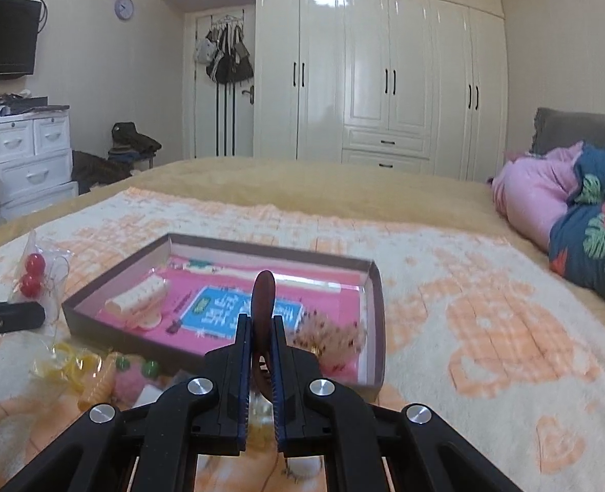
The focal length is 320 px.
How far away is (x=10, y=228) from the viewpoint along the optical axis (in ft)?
1.538

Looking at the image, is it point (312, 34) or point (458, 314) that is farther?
point (312, 34)

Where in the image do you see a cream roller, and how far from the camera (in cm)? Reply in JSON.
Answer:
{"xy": [139, 302], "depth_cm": 27.4}

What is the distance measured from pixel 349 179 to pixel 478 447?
1.169 m

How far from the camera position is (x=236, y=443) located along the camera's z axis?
0.063 m

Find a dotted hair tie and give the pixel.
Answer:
[329, 338]

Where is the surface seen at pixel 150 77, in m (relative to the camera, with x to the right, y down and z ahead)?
(-1.391, -1.626, 2.424)

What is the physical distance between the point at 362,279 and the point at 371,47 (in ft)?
8.639

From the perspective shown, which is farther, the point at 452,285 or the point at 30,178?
the point at 30,178

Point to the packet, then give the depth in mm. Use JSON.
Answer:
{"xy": [32, 277], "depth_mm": 157}

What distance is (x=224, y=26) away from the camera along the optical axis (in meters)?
2.731

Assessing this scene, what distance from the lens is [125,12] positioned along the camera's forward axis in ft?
5.868

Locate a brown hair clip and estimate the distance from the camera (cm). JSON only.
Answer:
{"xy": [262, 300], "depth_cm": 11.4}

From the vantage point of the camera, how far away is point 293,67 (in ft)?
8.026

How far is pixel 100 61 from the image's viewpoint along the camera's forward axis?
172.3 cm

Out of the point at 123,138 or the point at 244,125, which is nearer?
the point at 123,138

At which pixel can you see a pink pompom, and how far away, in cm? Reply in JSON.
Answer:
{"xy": [131, 384], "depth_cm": 18.7}

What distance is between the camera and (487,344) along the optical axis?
0.300 m

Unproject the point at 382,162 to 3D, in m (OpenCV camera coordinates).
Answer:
(0.719, -0.727, 2.643)

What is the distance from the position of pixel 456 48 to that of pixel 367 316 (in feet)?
9.554

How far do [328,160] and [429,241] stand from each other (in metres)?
2.225

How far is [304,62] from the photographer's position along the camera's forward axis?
2.421 metres
